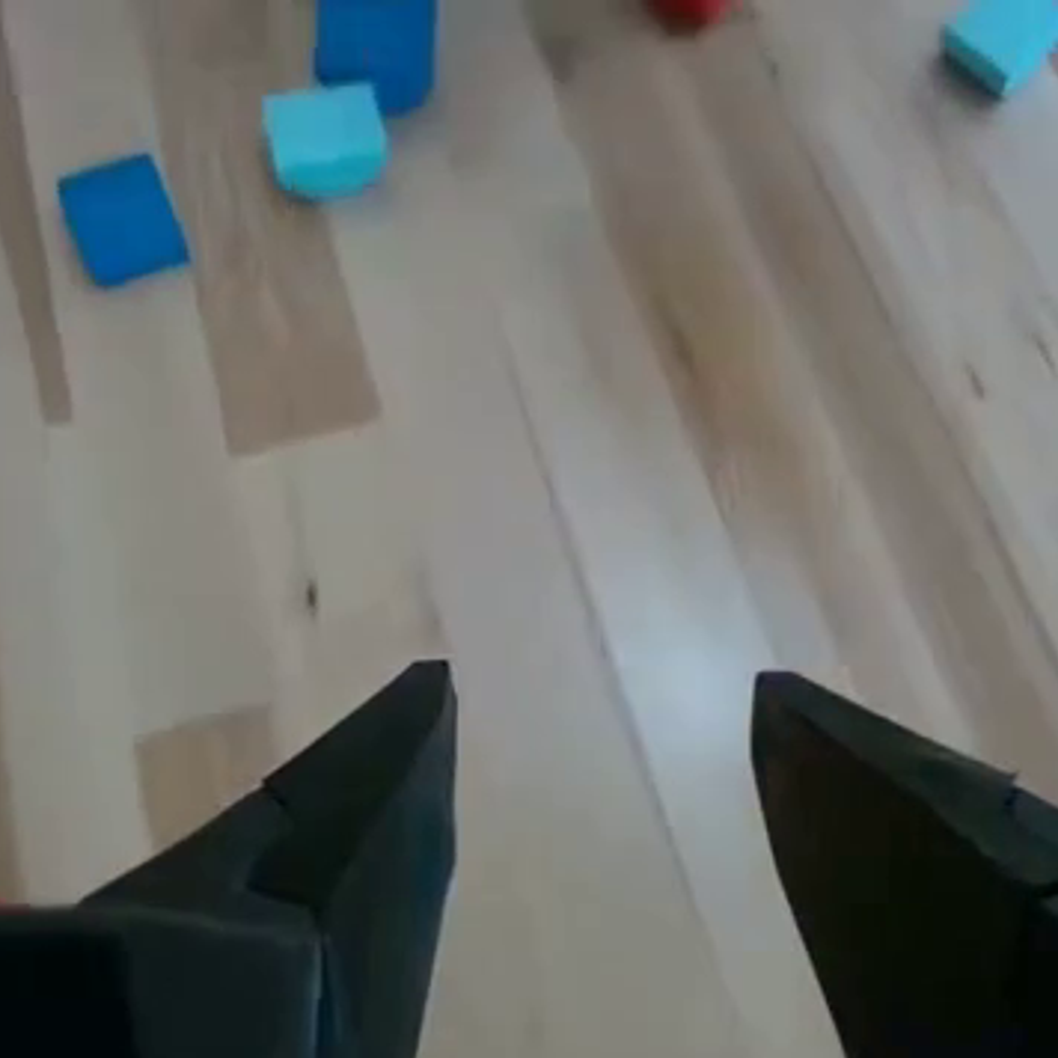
If the image's left-right axis were kept as is, which side of the small bright-blue block seen at x=120, y=212 would the blue block seen at x=358, y=54 be on: left or right?
Options: right | left
right
Which direction, left or right, would the small bright-blue block seen at x=120, y=212 need to go to end up on the other side of the blue block seen at x=358, y=54 as seen by the camera?
Options: left | right
right
